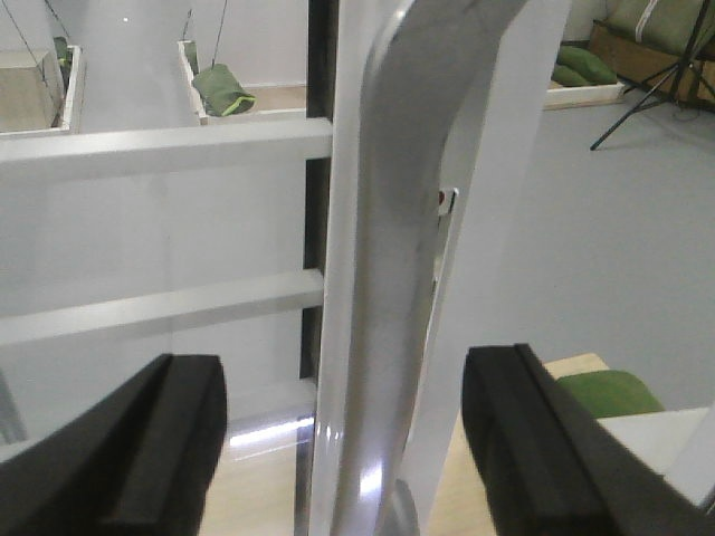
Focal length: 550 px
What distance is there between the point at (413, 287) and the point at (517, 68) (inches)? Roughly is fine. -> approx 4 in
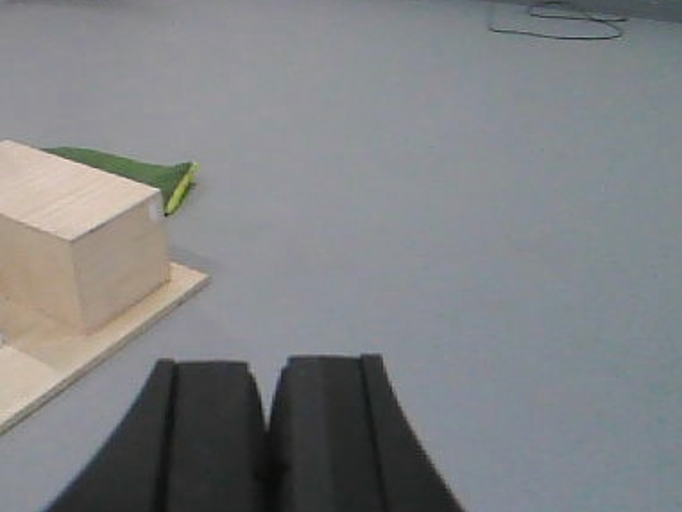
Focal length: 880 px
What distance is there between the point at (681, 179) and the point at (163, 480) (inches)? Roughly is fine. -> approx 89 in
